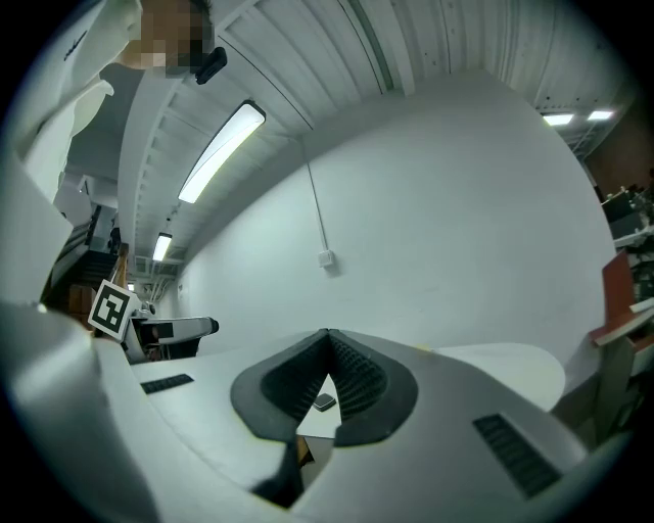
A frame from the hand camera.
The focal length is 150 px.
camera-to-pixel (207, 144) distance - 0.797 m
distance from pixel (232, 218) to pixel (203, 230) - 1.129 m
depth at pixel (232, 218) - 1.678 m
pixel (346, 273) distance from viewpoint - 0.892 m
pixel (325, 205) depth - 1.028 m
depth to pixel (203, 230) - 2.215 m
